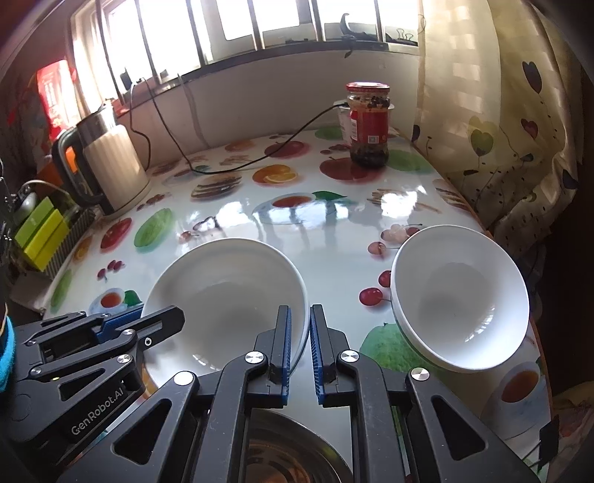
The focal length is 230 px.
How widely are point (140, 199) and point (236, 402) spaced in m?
0.505

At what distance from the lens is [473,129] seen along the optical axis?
0.279m

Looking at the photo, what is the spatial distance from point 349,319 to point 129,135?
2.303 feet

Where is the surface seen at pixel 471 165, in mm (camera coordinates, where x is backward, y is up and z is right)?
(-329, 170, 345)

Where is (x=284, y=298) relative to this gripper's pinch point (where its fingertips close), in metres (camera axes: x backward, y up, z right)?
(-0.012, 0.008, -0.009)

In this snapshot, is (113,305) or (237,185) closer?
(113,305)

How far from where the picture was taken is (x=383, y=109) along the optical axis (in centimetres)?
26.5

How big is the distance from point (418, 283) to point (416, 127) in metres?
0.414

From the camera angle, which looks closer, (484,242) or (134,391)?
(134,391)

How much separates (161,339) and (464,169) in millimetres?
531

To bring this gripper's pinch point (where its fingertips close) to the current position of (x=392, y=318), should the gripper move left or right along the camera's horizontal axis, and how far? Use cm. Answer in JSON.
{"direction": "right", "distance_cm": 7.9}

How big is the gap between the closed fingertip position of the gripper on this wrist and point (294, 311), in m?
0.003

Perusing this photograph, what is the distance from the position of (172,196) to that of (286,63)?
0.381m

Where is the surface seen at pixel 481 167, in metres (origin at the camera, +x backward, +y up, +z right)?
(-0.311, 0.164, 0.358)

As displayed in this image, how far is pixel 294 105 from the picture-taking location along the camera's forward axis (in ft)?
1.509

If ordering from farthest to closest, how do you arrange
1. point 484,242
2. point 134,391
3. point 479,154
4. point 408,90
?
point 408,90
point 479,154
point 484,242
point 134,391

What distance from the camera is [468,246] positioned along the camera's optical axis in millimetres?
143

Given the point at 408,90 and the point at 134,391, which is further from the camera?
the point at 408,90

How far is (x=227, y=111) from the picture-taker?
18.39 inches

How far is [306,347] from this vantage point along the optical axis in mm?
169

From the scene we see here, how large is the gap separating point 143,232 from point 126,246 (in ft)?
0.128

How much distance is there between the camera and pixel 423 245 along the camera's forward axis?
14.9 cm

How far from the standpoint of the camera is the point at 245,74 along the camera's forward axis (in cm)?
39.9

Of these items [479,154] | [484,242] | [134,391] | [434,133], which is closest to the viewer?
[134,391]

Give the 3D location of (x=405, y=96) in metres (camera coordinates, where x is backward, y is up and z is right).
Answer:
(-0.413, 0.379, 0.265)

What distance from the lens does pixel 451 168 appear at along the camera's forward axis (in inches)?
14.58

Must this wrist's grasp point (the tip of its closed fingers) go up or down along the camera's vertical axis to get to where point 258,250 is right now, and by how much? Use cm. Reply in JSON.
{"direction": "up", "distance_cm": 3.8}
